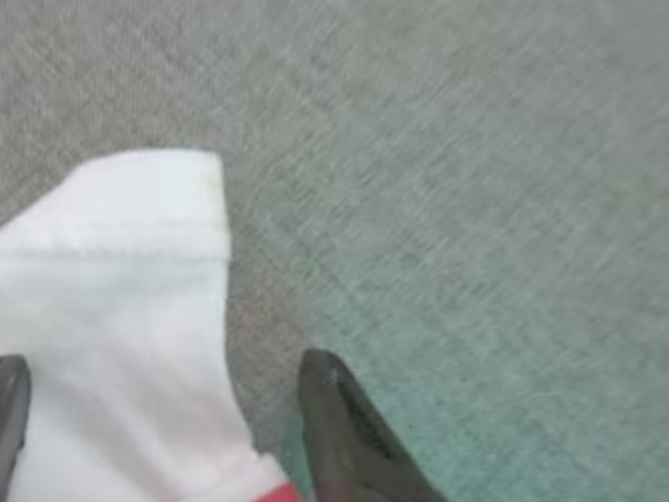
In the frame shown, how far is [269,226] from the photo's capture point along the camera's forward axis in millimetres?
116

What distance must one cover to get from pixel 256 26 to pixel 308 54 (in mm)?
11

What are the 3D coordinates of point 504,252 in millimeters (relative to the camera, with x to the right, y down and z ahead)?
(27, 1, 124)

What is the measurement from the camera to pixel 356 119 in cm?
12.8

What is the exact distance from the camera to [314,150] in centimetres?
12.4

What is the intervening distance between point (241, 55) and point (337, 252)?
42 mm

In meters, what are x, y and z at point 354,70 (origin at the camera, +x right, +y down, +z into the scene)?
(0.003, -0.033, 0.132)

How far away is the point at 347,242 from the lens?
12.0 cm

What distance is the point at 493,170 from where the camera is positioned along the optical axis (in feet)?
0.42

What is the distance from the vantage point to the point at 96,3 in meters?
0.12

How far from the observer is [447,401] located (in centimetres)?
11.3

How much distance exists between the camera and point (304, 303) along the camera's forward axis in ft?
0.37

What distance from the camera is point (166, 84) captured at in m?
0.12

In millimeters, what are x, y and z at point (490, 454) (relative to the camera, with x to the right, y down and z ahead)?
(24, 32, 111)
